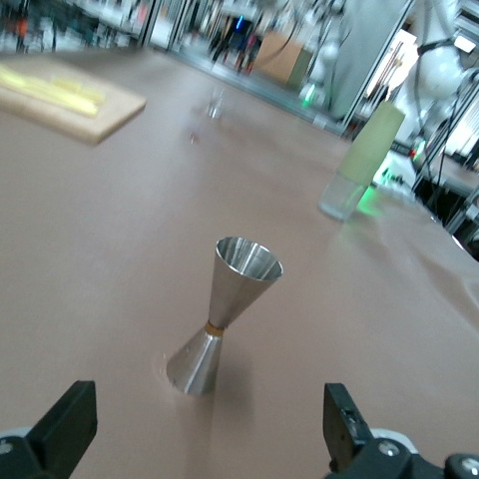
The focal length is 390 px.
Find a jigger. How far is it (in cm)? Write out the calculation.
Location: (194, 359)
Endpoints: (193, 395), (256, 242)
Size in the image = √((256 - 193)² + (395 - 242)²) = 165 px
True size ≈ 12.4 cm
Distance = focal length × true size / size in the image = 390 × 12.4 / 165 = 29.3 cm
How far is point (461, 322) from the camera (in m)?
0.606
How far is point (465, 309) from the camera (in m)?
0.653
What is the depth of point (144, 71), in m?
1.272
